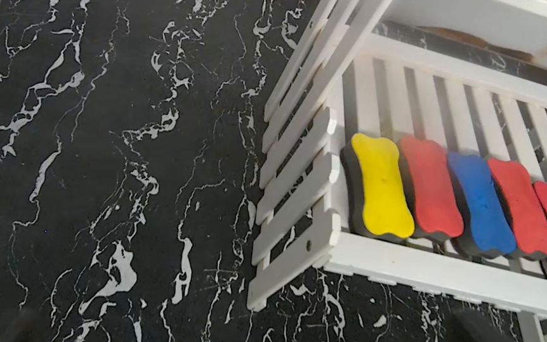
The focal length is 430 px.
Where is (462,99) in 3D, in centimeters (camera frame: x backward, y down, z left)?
(-39.9, -6.4, -17.2)

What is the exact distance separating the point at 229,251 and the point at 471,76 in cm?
27.4

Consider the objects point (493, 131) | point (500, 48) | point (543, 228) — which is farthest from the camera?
point (500, 48)

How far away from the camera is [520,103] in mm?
429

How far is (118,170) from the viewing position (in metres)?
0.405

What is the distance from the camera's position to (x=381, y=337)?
0.424m

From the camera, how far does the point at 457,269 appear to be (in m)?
0.303

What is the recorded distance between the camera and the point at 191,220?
1.341 ft

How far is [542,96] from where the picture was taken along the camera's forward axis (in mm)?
426

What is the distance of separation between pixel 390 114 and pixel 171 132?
0.720ft

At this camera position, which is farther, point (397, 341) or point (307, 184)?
point (397, 341)

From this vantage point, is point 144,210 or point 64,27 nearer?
point 144,210

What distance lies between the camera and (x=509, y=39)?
0.696 m

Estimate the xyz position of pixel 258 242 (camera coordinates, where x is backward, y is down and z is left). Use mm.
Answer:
(-408, 58, 15)

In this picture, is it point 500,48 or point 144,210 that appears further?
point 500,48

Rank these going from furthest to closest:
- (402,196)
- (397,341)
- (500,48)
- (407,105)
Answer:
(500,48) > (397,341) > (407,105) > (402,196)

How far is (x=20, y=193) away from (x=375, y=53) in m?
0.335

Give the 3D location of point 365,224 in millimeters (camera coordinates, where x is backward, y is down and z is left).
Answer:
(-287, 29, -58)

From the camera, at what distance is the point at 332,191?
0.300m

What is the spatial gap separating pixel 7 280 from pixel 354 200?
0.273 m

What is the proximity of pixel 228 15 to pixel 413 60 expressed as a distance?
25.8 centimetres

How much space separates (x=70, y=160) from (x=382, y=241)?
284 mm

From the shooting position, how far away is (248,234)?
421 mm
